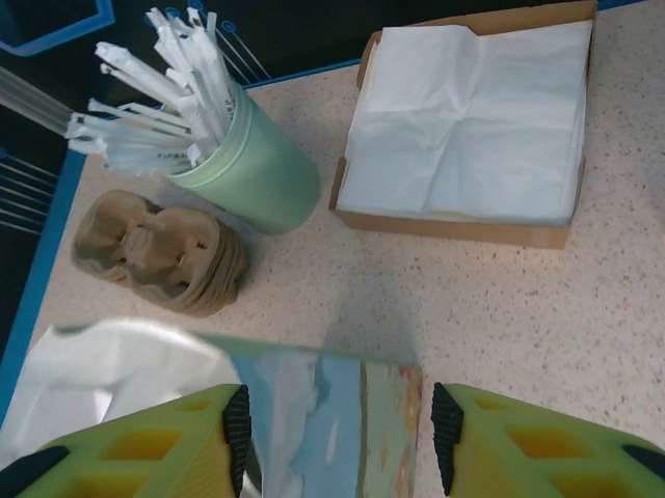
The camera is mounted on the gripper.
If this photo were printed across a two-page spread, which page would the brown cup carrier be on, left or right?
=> left
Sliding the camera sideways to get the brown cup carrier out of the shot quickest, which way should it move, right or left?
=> right
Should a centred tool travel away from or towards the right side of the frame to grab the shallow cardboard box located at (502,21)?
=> towards
